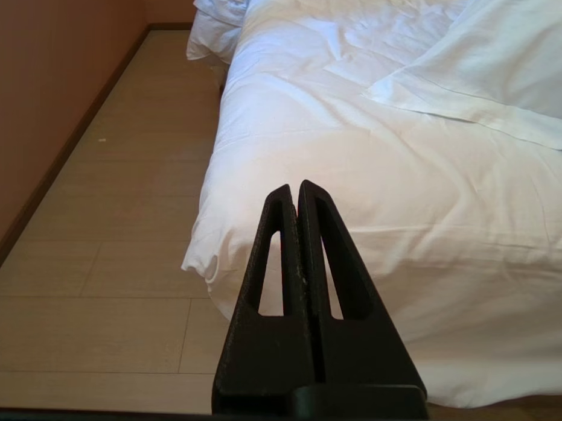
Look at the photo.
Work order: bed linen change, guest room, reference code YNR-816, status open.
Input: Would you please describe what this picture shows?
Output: A black two-fingered gripper points toward a bed with white linens, beside a light tiled or plank floor and a reddish-brown wall.
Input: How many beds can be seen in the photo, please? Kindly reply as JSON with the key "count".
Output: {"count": 1}
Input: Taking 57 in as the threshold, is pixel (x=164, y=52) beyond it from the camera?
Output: Yes.
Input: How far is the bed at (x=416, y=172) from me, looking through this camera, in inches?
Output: 18.2 in.
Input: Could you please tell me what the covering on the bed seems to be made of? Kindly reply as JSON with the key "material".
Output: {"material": "fabric"}
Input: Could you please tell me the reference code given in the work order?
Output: YNR-816
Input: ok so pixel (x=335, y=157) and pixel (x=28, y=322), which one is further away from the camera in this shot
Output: Pixel (x=28, y=322).
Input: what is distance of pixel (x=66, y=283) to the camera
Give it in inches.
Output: 40.7 in.
